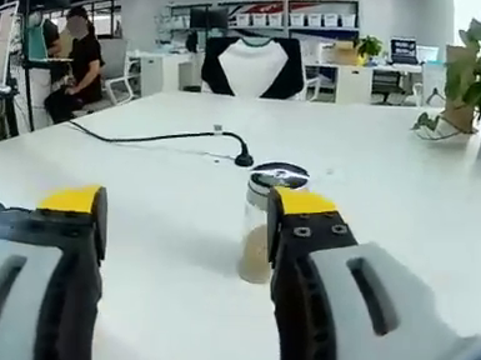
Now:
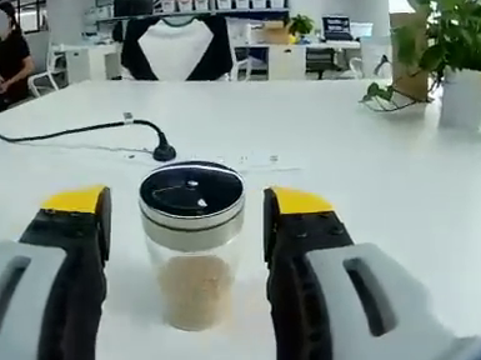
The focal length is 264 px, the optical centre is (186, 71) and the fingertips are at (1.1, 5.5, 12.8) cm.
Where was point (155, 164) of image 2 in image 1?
[239, 168]
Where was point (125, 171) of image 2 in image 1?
[214, 173]
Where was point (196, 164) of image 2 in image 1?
[284, 165]
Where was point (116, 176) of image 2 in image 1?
[207, 176]
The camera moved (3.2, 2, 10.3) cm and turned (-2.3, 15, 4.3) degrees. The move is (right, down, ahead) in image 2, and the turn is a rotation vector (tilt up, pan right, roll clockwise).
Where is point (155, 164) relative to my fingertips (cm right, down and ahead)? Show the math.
Same point in image 1: (239, 168)
Lens distortion: too large to triangulate
Depth by eye ~ 37.6 cm
Right of the camera ~ -4.7 cm
Down from the camera ~ 13.9 cm
Offset = (right, down, depth) - fingertips = (-4.7, 13.9, 37.6) - (1.1, 5.5, 12.8) = (-5.8, 8.4, 24.8) cm
Between the fingers? no
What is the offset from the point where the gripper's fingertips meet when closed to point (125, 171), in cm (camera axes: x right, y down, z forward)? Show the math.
Same point in image 1: (214, 173)
Lens distortion: too large to triangulate
Depth by eye ~ 35.5 cm
Right of the camera ~ -8.8 cm
Down from the camera ~ 14.5 cm
Offset = (right, down, depth) - fingertips = (-8.8, 14.5, 35.5) - (1.1, 5.5, 12.8) = (-9.9, 9.0, 22.7) cm
Between the fingers? no
